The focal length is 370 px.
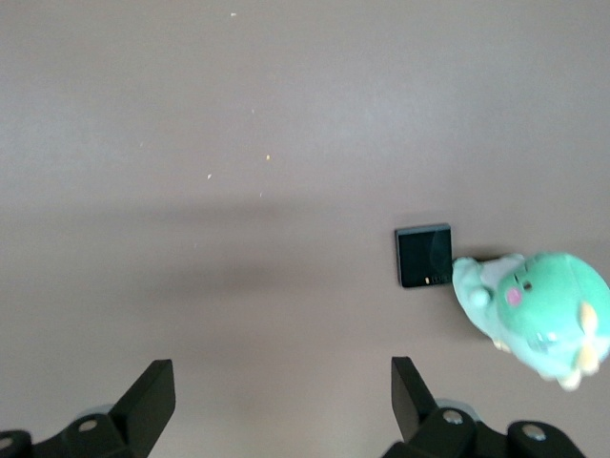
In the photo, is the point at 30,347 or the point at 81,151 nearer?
the point at 81,151

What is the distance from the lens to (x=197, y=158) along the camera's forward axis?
486 mm

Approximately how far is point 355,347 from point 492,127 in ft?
1.149

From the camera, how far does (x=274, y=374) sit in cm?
54.4

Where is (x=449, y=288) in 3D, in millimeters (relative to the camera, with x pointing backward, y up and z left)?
(-511, -81, -197)

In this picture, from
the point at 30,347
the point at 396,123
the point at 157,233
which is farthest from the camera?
the point at 30,347

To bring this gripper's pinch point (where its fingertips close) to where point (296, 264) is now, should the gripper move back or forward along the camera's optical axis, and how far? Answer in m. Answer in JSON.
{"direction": "forward", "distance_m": 0.346}

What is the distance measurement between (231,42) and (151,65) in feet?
0.350

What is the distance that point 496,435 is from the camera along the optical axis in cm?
10.3

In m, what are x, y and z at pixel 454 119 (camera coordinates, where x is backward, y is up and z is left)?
(-0.468, 0.141, -0.187)

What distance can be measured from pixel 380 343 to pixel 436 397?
12.1 cm

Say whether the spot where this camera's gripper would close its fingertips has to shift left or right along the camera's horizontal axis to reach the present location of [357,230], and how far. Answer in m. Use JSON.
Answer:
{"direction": "right", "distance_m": 0.079}

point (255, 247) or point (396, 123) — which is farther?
point (255, 247)

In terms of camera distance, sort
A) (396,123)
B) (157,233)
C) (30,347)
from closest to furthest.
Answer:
1. (396,123)
2. (157,233)
3. (30,347)

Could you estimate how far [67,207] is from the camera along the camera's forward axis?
504mm

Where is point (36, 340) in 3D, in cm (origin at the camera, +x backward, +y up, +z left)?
(-54.4, -16.3, 40.3)

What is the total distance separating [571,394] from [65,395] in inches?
29.95

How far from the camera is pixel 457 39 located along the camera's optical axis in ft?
1.475

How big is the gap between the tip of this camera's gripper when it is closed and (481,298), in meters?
0.327

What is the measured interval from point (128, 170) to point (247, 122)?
17.4cm

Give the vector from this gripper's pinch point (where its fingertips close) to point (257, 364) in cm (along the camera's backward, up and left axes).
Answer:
(-37.7, -13.6, 6.2)

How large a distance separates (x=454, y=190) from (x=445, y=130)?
0.079 metres

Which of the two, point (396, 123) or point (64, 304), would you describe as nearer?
point (396, 123)

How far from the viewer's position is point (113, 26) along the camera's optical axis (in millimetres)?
457

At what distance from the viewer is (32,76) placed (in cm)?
47.1

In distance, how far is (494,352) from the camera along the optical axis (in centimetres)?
52.8

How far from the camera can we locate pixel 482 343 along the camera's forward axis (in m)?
0.526
